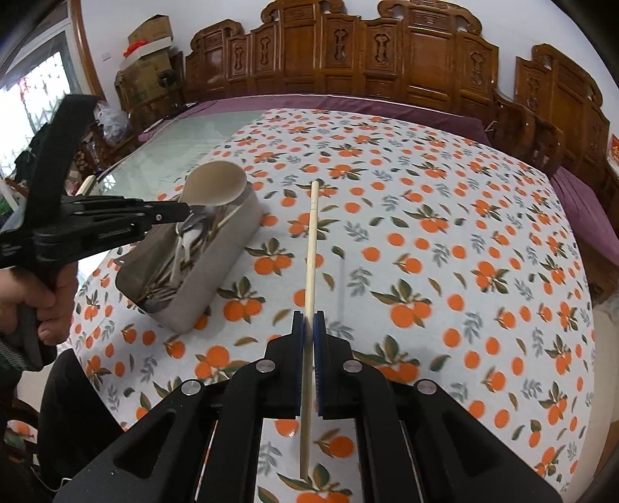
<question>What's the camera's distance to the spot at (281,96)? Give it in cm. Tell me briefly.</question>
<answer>Roughly 110.7 centimeters.</answer>
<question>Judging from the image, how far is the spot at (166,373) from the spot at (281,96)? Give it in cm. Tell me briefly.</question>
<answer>Roughly 138.5 centimeters.</answer>
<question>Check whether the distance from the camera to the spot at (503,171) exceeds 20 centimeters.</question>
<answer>yep</answer>
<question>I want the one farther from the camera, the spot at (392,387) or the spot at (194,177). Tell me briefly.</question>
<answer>The spot at (194,177) is farther.</answer>
